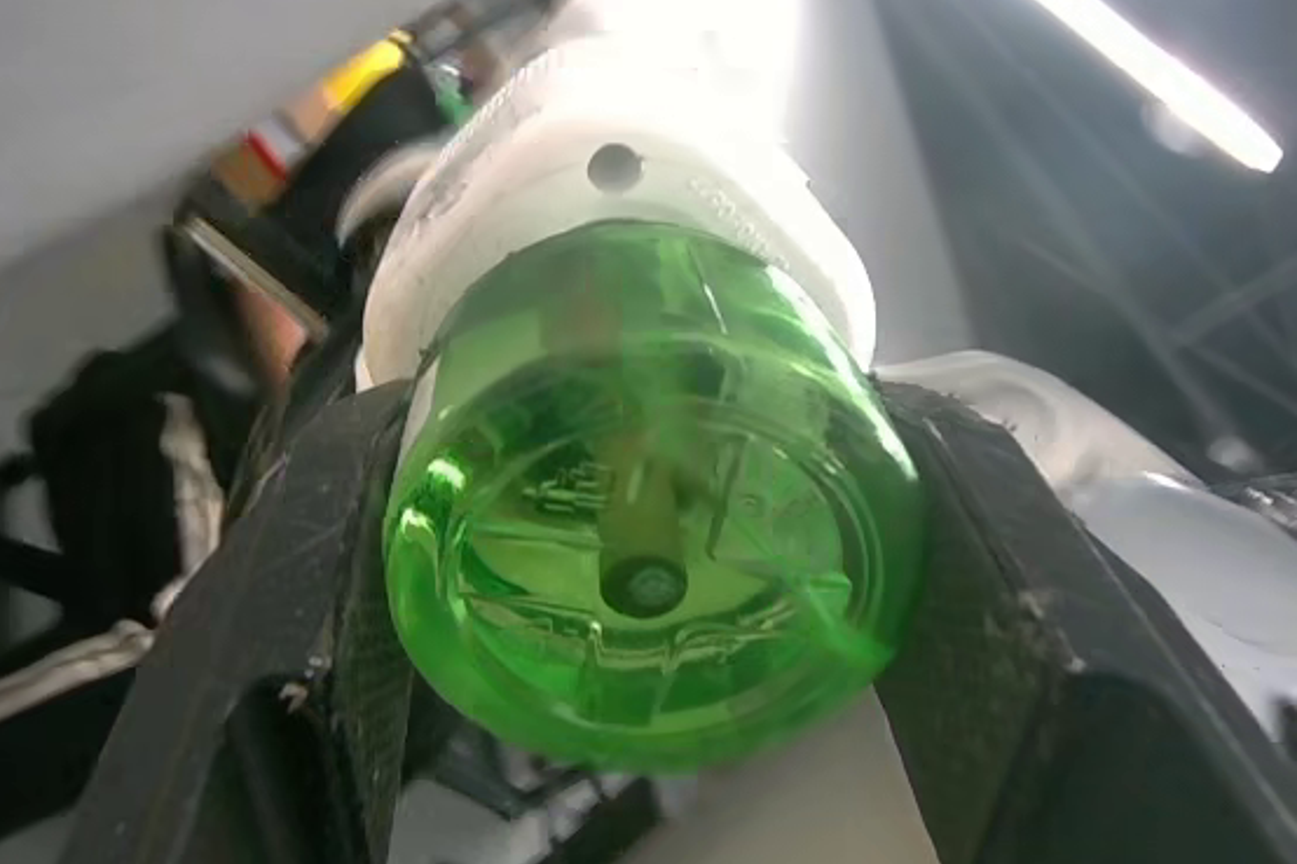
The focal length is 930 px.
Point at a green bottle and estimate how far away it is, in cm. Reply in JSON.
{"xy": [654, 516], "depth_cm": 7.3}
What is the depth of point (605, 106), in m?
0.097
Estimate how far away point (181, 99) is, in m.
0.847
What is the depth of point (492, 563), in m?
0.074
